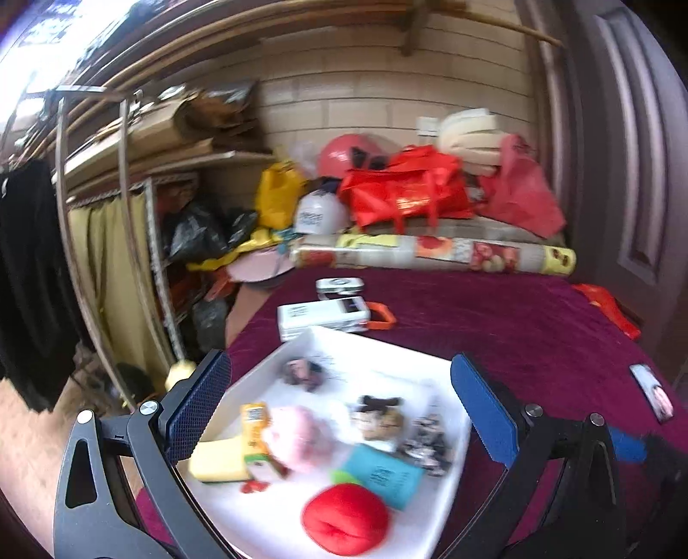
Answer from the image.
Let me know whether the white rectangular tray near (275, 357) is farther from the camera than 20 centimetres. Reply YES or NO.
Answer:
YES
Pixel (302, 381) closer than 40 centimetres to the lens? Reply YES or NO.
Answer:
YES
Let me know the depth of pixel (250, 487). Measure in cm. Round it. Don't use digits.
Answer:
nineteen centimetres
